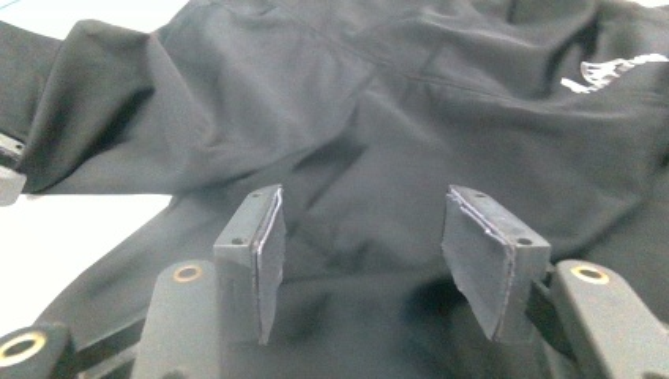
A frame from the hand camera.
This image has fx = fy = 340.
Operator: How far is it from the black garment at 411,133 over to the spot at pixel 592,285?
(A) 136 millimetres (B) 201 millimetres
Robot: (A)
Operator: What is the distance between the camera and the black garment at 411,133?
(A) 187 millimetres (B) 269 millimetres
Robot: (A)
Operator: I need to know which of the spot at pixel 388,150 and the spot at pixel 513,335 is farther from the camera.
(A) the spot at pixel 388,150 (B) the spot at pixel 513,335
Robot: (A)
Operator: Figure out whether the spot at pixel 592,285 or the small white printed logo at 612,75 is nearer the camera.
(A) the spot at pixel 592,285 (B) the small white printed logo at 612,75
Robot: (A)
Operator: The spot at pixel 474,30 is how far from the small white printed logo at 612,75?
(A) 80 millimetres (B) 46 millimetres (C) 26 millimetres
Robot: (A)
